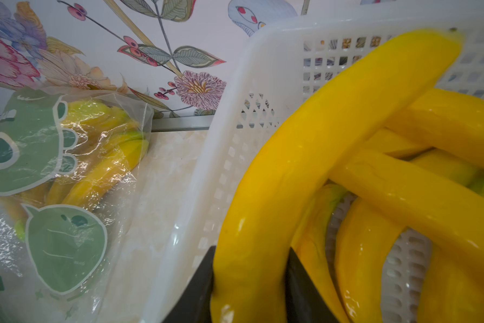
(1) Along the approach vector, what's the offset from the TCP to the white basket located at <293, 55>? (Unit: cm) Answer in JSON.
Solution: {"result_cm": 12.3}
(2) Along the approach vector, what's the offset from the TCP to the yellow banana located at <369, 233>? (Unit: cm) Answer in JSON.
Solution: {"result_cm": 3.4}
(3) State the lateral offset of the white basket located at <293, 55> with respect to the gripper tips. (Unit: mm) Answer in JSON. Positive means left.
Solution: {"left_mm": -34}
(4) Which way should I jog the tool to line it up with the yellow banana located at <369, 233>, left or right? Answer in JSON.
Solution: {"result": "right"}
